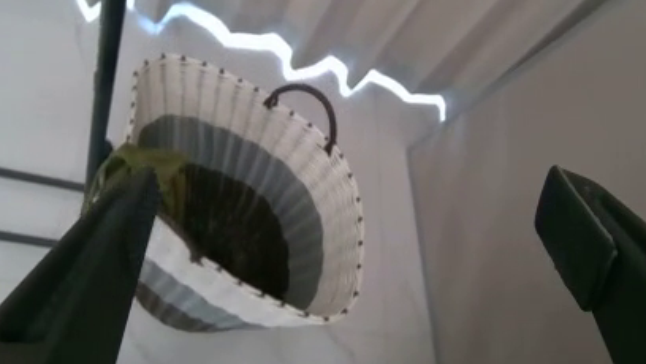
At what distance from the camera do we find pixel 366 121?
5.242 ft

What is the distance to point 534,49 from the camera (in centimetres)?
147.1

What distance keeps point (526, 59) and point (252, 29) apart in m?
0.78

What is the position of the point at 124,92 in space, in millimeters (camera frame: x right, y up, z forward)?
(-511, 229, 1297)

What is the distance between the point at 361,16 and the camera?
1.44 metres

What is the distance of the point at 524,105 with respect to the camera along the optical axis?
1293mm

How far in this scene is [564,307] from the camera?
3.499 feet

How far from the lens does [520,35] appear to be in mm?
1467

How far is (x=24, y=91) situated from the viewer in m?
1.19

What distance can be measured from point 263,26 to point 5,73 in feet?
2.27

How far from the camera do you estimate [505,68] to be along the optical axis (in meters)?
1.55

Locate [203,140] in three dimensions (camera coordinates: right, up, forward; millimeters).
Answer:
(-245, 85, 1039)

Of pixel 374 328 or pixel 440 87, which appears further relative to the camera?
pixel 440 87

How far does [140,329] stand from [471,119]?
1.03 m

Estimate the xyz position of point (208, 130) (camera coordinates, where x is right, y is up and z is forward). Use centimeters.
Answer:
(-23.1, 10.2, 101.7)

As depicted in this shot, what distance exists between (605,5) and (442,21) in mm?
421

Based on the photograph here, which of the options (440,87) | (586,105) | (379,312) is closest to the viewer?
(586,105)

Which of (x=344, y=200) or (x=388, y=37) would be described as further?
(x=388, y=37)

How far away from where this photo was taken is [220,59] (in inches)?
58.12

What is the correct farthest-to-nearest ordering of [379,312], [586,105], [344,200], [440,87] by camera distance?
[440,87], [379,312], [586,105], [344,200]

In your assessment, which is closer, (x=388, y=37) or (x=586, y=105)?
(x=586, y=105)

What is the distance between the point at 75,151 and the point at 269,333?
62.4cm

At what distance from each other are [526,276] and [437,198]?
0.38 meters
